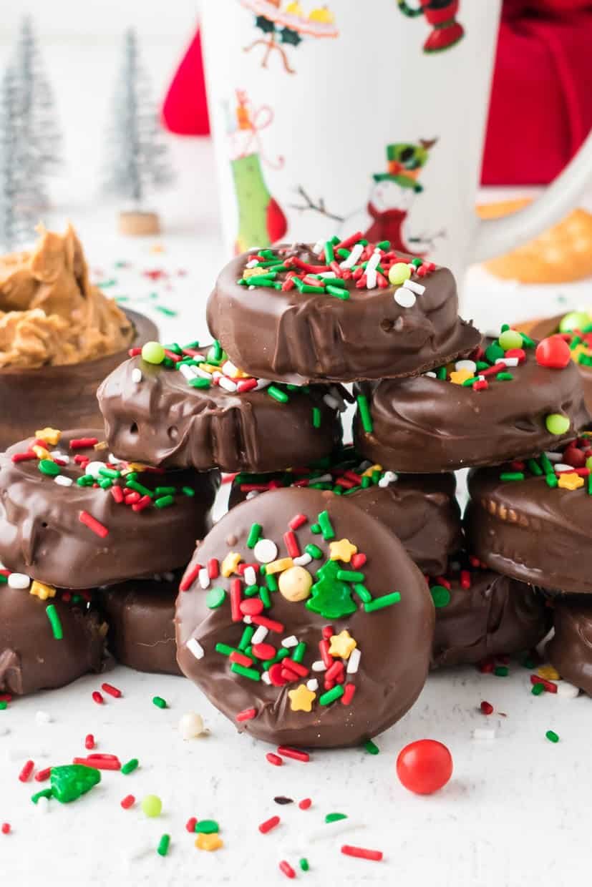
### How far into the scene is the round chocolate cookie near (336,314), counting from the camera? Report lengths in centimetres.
35.1 centimetres from the camera.

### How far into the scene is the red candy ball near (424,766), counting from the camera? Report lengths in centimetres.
33.4 centimetres from the camera.

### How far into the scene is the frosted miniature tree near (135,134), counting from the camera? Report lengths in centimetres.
70.6 centimetres from the camera.

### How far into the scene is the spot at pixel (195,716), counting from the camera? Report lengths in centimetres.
35.4 centimetres from the camera.

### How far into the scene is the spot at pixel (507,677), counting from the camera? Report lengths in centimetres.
37.3 centimetres from the camera.

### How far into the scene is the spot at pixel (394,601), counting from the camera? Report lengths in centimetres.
34.0 centimetres from the camera.

